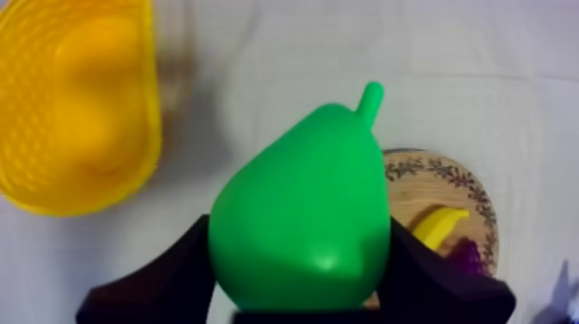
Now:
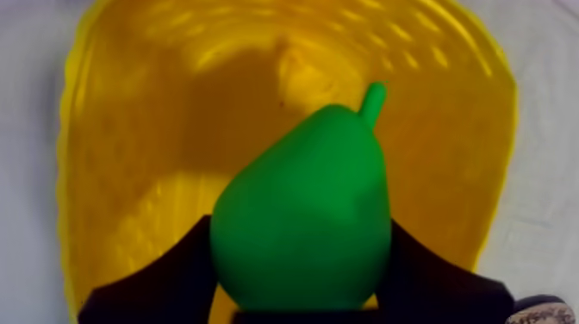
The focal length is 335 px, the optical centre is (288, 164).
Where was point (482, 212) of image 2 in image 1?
[149, 61]
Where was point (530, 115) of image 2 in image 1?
[280, 15]
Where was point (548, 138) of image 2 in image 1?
[310, 25]
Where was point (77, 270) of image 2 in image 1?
out of view
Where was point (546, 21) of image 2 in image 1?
out of view
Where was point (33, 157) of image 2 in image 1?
out of view
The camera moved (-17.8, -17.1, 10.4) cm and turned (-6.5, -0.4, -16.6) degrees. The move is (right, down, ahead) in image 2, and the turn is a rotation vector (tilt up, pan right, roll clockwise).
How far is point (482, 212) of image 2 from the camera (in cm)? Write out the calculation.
Match in image 1: (149, 61)
Lens distortion: too large to triangulate
Estimated depth ~ 14.3 cm
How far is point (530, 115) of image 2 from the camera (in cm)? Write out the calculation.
Match in image 1: (280, 15)
Lens distortion: too large to triangulate
Estimated depth ~ 25.3 cm
